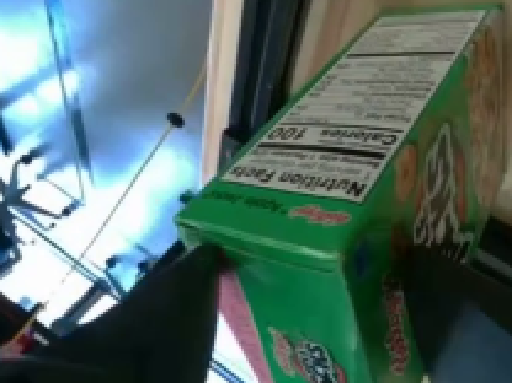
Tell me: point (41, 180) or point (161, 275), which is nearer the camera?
point (161, 275)

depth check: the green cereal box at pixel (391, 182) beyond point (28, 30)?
no

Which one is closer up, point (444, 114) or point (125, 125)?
point (444, 114)

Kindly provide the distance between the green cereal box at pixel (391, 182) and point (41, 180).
313.3 cm

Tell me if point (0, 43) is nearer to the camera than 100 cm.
no

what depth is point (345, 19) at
17.9 cm

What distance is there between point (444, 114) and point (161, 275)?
7.6 cm

